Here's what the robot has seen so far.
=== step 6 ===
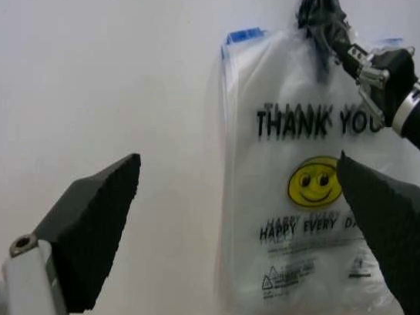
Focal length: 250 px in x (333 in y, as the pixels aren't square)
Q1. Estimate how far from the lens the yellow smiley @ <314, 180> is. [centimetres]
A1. 43.3

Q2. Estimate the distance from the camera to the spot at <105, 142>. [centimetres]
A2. 40.8

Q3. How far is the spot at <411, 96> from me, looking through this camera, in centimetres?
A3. 29.1

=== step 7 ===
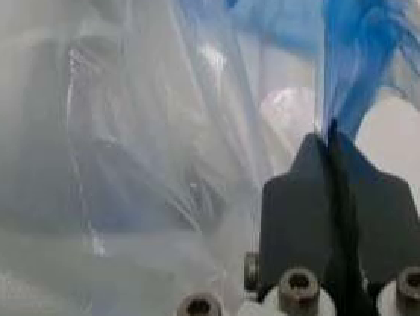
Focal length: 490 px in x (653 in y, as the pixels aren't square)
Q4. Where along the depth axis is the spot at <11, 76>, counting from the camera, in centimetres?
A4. 24.4

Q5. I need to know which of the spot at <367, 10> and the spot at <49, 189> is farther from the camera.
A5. spot at <49, 189>

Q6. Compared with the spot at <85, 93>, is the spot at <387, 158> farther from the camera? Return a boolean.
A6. true

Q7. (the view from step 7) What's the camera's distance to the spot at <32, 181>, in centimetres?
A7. 24.3

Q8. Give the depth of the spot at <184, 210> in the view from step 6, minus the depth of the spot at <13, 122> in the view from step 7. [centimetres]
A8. 20.3

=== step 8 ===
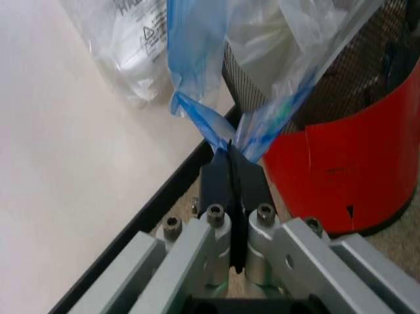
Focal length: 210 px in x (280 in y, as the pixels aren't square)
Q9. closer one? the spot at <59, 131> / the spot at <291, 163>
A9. spot at <291, 163>

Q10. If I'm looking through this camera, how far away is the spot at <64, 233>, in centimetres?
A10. 42.8

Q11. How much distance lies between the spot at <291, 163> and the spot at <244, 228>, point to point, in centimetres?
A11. 18.5

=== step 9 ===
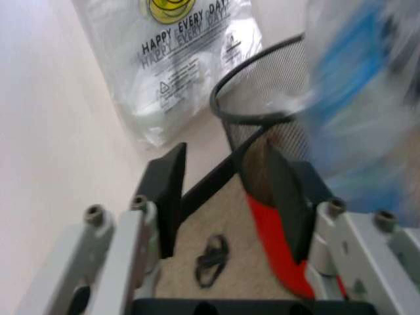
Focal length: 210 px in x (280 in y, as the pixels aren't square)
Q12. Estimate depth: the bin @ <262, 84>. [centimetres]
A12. 38.9

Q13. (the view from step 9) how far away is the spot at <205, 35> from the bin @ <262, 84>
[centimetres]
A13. 16.3

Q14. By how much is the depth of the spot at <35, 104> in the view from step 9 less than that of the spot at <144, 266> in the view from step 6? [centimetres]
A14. 8.0

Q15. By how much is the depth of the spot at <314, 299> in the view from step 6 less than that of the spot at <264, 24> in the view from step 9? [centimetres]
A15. 14.1

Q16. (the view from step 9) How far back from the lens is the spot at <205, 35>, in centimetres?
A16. 46.2

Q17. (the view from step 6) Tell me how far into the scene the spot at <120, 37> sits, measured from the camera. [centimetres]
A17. 38.8

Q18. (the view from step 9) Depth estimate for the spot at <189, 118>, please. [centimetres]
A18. 45.7

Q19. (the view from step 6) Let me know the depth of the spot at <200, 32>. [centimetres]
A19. 40.3

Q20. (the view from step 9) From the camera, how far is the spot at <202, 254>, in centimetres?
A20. 48.5

